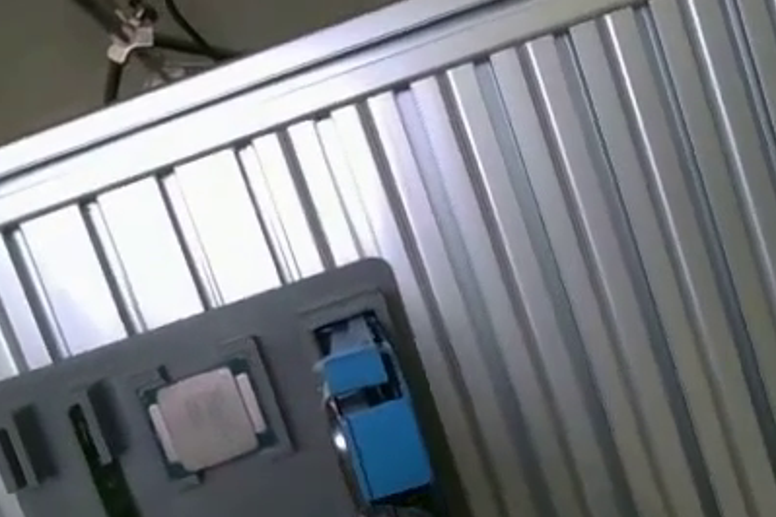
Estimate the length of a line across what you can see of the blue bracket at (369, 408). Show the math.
Real size ≈ 2.2 cm
Edge pixels: (336, 420), (409, 395)
Size in the image = √((409 − 336)² + (420 − 395)²) = 77 px
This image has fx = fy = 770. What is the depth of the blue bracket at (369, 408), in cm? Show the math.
Depth = focal length × real size ÷ size in the image = 770 × 2.2 ÷ 77 = 22.0 cm
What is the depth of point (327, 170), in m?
0.365
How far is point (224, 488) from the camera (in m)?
0.372
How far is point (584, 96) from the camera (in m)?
0.369
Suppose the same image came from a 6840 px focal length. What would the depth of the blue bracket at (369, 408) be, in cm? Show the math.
Depth = focal length × real size ÷ size in the image = 6840 × 2.2 ÷ 77 = 195.4 cm
